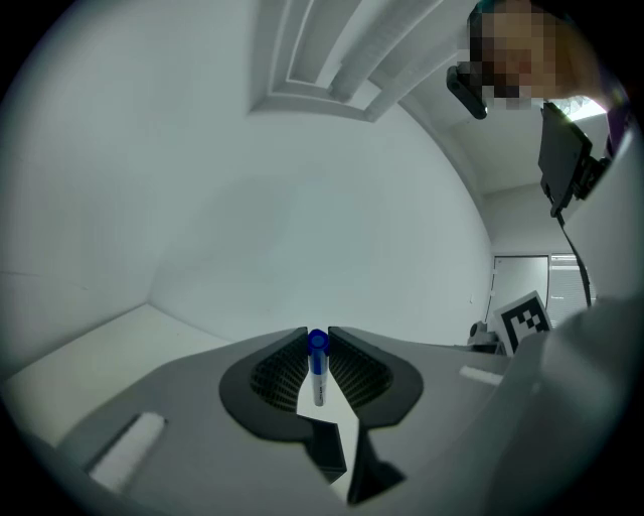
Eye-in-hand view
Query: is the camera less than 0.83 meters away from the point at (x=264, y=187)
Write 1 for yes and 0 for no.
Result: 1
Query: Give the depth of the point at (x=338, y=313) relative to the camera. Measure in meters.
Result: roughly 0.590 meters
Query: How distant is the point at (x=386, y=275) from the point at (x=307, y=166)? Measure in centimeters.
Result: roughly 59.4 centimeters
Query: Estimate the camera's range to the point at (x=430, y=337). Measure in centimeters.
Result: roughly 83.0 centimeters
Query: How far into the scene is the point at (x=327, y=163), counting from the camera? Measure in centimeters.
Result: roughly 58.4 centimeters
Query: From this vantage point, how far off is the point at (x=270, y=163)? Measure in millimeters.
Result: roughly 503 millimeters
